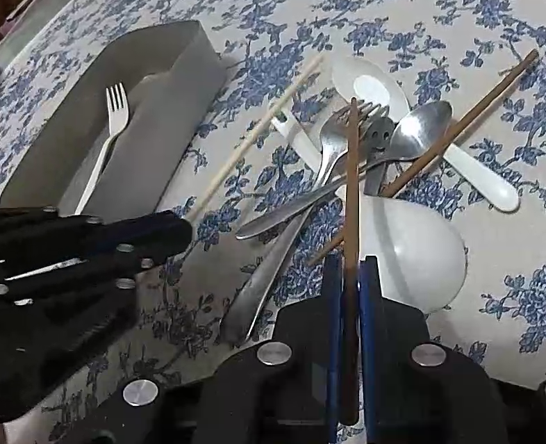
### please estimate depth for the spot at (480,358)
The camera is 17.2 cm from the spot at (480,358).

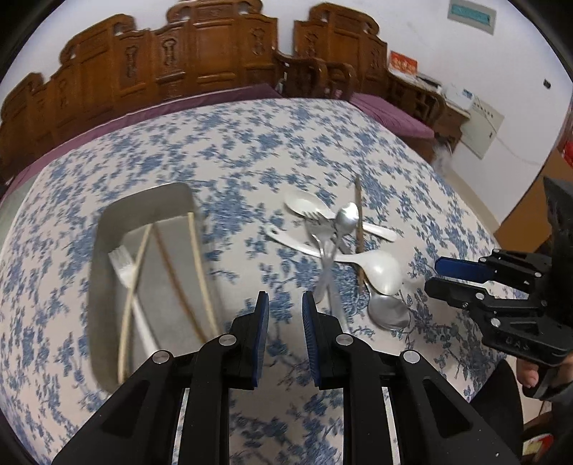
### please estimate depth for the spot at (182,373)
The camera is 6.3 cm from the spot at (182,373).

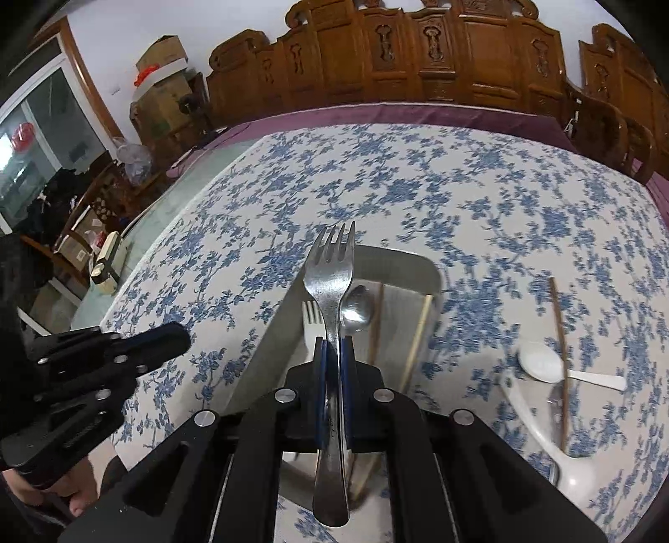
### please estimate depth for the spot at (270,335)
The camera is 20.8 cm from the spot at (270,335).

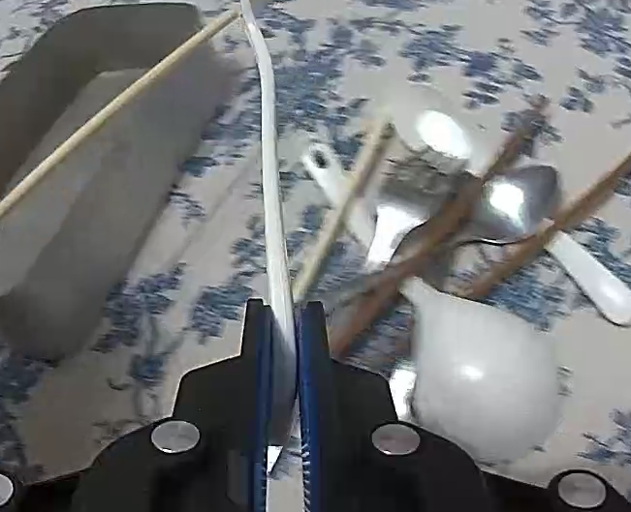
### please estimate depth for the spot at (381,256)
The camera is 25.4 cm from the spot at (381,256).

